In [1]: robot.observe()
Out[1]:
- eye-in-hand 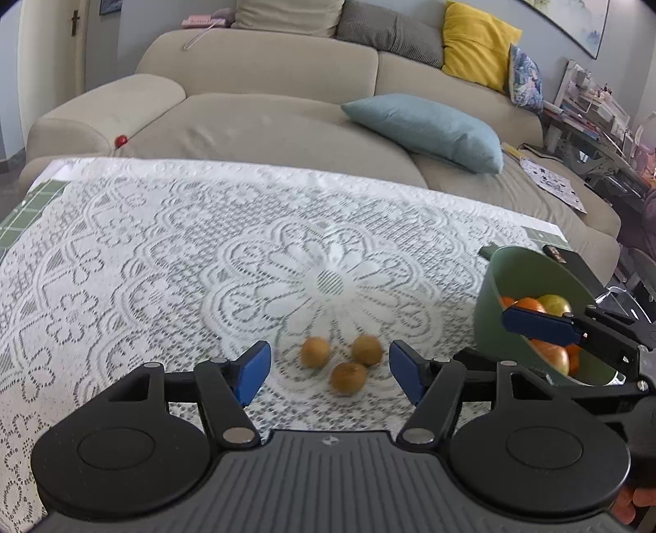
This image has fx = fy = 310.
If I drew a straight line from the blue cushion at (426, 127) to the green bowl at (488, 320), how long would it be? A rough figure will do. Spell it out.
six hundred twelve millimetres

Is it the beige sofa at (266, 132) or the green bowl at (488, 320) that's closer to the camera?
the green bowl

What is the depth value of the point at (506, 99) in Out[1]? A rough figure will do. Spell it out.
one thousand one hundred thirty-one millimetres

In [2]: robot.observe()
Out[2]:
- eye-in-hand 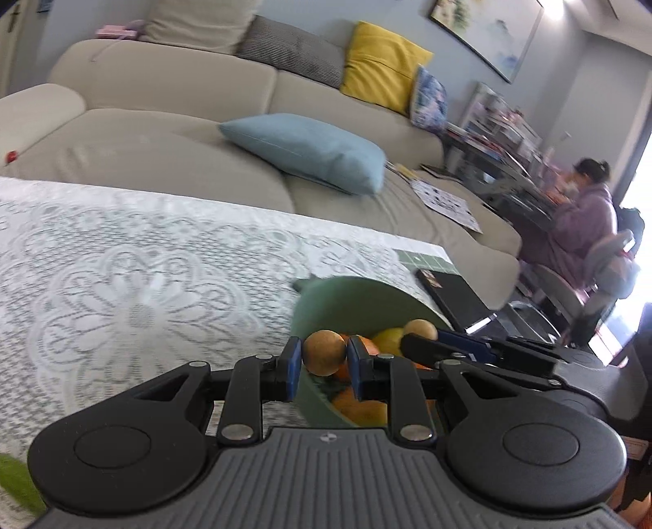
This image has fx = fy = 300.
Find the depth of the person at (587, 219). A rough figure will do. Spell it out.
one thousand twenty-nine millimetres

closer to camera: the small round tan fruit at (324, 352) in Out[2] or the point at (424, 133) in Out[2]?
the small round tan fruit at (324, 352) in Out[2]

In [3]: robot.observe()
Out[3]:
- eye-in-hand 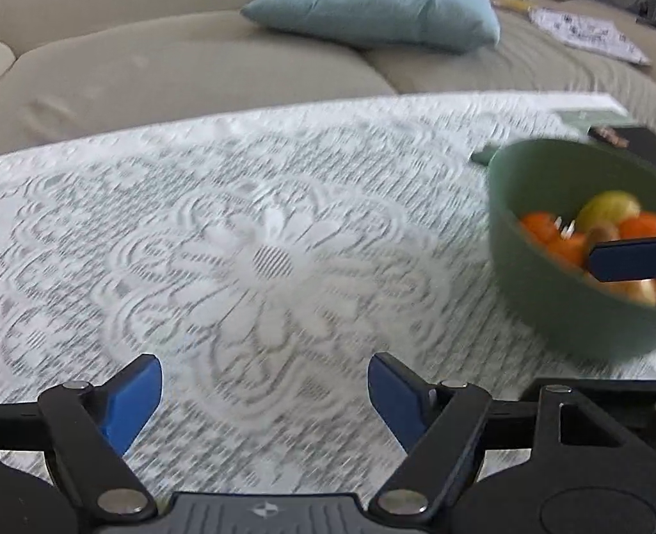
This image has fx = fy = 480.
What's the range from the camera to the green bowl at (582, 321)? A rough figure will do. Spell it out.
two hundred forty-four millimetres

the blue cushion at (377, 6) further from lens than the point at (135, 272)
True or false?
true

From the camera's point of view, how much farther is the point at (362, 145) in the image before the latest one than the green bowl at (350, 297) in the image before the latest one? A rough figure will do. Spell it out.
four hundred seventy-eight millimetres

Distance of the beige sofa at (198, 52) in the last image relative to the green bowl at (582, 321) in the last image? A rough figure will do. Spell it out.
seven hundred five millimetres

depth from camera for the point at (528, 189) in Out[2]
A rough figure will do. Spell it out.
one thousand one hundred seventy-seven millimetres

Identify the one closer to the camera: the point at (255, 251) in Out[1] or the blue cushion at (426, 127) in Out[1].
the point at (255, 251) in Out[1]

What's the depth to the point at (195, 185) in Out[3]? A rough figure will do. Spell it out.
four hundred thirty millimetres

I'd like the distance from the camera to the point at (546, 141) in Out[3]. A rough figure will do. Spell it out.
three hundred forty-eight millimetres

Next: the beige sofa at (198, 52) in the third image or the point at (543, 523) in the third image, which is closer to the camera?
the point at (543, 523) in the third image

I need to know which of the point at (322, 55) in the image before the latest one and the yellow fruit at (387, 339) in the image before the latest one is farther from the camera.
the point at (322, 55) in the image before the latest one

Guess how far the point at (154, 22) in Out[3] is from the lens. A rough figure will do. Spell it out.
nine hundred four millimetres

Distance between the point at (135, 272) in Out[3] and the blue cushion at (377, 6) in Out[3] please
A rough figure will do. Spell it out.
six hundred twenty-eight millimetres

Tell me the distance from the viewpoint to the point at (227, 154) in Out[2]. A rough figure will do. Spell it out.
six hundred ninety millimetres

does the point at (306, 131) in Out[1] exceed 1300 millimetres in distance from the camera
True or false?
false

